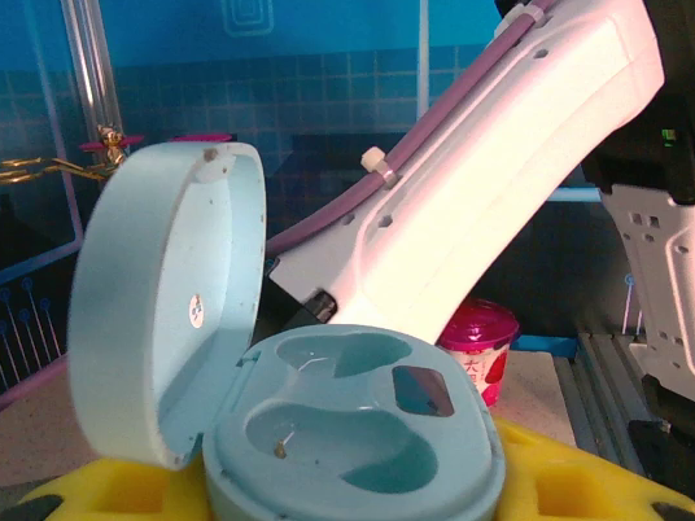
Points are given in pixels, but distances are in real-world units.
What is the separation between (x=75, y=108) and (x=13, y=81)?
0.106m

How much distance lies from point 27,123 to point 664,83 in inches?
29.47

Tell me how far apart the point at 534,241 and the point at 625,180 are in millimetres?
432

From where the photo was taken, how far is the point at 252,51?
2.360ft

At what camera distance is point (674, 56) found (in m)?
0.206

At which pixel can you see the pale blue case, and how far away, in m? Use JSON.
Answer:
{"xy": [359, 450], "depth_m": 0.070}

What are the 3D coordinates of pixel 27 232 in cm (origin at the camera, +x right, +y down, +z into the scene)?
(-44.2, -3.9, 69.1)

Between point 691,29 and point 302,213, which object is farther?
point 302,213

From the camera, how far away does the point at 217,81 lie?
74.6 centimetres

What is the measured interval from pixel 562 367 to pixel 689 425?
0.941 ft

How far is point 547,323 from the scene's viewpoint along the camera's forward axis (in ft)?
2.431

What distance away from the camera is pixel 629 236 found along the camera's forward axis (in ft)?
1.030

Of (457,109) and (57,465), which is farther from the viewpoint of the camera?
(57,465)

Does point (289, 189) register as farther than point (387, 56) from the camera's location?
Yes

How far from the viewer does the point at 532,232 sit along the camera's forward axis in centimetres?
70.2

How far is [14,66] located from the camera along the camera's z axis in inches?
26.00

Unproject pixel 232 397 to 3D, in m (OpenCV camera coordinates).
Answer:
(-0.017, 0.020, 0.074)

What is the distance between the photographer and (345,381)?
7.9 centimetres
